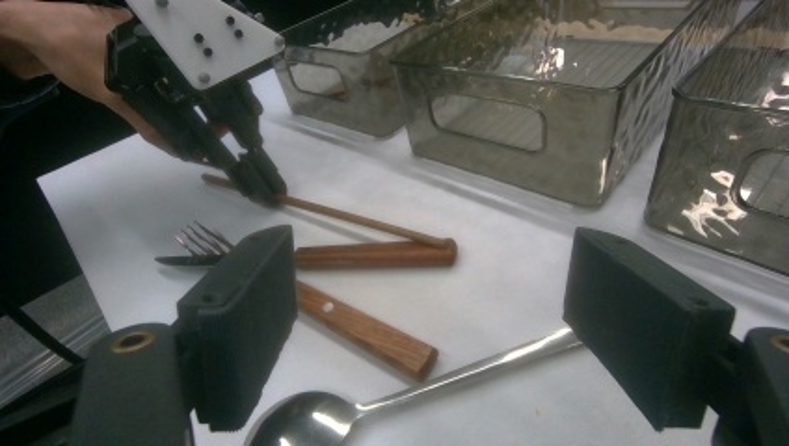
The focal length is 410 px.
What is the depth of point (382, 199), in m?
0.29
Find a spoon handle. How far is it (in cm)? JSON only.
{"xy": [561, 341], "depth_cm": 18.3}
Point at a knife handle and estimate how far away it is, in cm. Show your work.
Position in the image: (406, 354)
Edges: (356, 343), (369, 316)
Span in pixels = √((369 - 356)² + (343 - 316)²) = 30 px
Actual span ≈ 1.4 cm
Depth = focal length × actual span / span in pixels = 410 × 1.4 / 30 = 19.1 cm
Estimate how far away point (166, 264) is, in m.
0.27
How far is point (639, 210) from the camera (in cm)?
23.1
